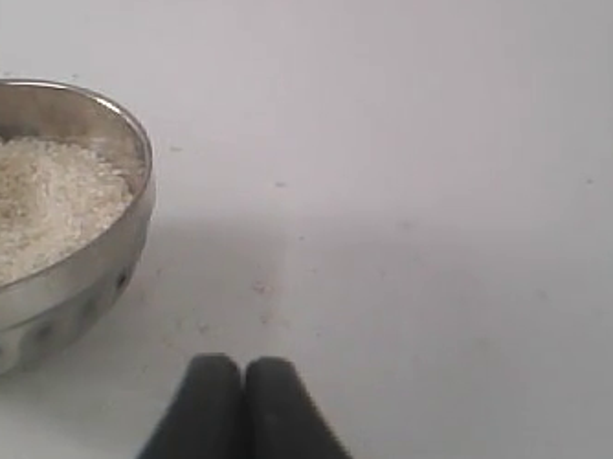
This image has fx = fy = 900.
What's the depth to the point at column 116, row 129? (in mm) 376
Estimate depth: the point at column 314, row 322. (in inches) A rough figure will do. 15
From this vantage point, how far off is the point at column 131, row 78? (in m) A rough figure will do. 0.53
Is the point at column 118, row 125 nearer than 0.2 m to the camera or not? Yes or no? No.
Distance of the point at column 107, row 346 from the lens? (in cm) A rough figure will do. 36
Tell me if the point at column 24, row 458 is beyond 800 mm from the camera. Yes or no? No.
